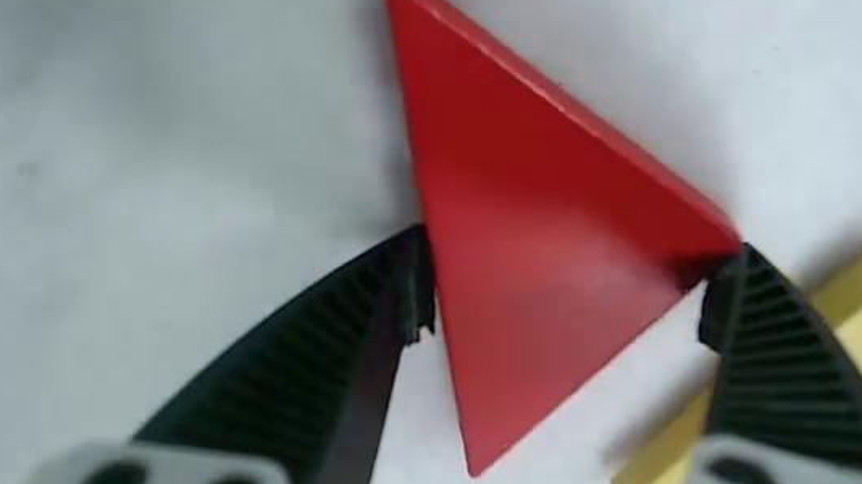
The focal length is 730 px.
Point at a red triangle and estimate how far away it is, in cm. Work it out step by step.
Position in the image: (569, 237)
Edge pixels: (426, 221), (674, 176)
Size in the image = √((674 − 426)² + (221 − 176)²) = 252 px
Physical size ≈ 3.8 cm
Depth = focal length × physical size / size in the image = 730 × 3.8 / 252 = 11.0 cm
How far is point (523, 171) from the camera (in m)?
0.108
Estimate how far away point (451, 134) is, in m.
0.106
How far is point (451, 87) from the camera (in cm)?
10.2
